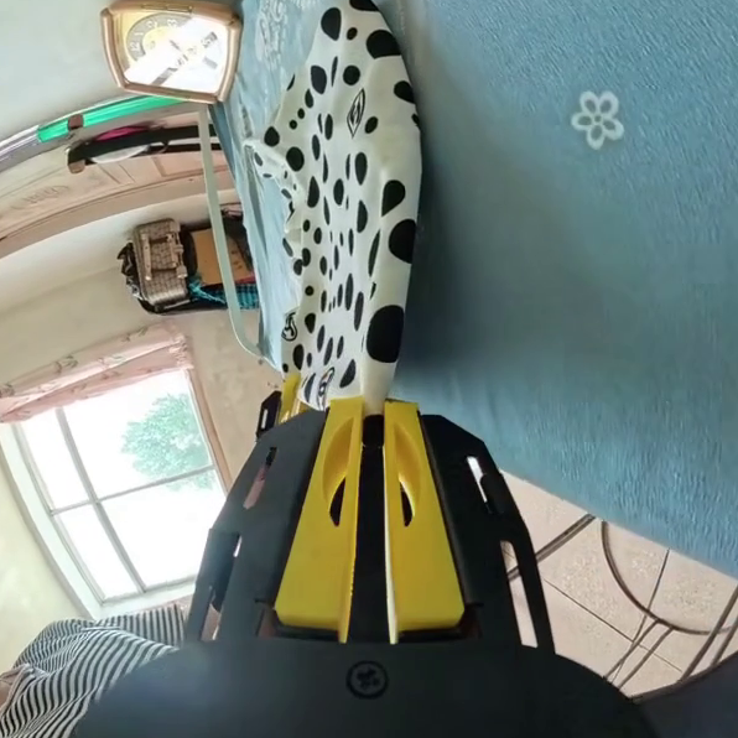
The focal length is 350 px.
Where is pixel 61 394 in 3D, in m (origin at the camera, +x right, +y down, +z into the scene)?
(-2.993, 0.145, 2.596)

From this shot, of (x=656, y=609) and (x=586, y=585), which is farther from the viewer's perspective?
(x=586, y=585)

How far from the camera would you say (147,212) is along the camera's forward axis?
1941mm

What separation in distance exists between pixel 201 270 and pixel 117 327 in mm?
1194

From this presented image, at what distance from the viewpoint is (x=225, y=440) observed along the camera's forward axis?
3.34 meters

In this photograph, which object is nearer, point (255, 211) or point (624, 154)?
point (624, 154)

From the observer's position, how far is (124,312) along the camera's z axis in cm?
275.0

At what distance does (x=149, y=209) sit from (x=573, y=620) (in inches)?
121.59

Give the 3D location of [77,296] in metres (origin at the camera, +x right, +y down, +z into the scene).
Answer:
(-2.684, -0.755, 2.540)

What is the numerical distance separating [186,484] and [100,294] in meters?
2.15

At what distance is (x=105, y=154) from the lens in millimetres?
940

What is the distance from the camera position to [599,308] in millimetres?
124

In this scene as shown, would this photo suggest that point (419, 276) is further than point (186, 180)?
No

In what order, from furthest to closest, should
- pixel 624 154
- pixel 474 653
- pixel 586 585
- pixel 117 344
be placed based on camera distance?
1. pixel 117 344
2. pixel 586 585
3. pixel 624 154
4. pixel 474 653

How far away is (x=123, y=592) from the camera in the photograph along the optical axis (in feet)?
10.44

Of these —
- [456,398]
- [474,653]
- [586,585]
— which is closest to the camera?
[474,653]

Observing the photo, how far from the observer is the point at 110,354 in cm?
270.3

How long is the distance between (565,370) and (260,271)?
0.95 m

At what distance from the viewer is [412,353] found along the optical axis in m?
0.28

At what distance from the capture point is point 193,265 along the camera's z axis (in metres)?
2.33

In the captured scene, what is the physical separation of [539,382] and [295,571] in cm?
14.8

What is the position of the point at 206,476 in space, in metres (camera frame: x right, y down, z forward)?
(-1.786, 1.122, 3.417)

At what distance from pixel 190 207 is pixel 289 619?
8.677ft
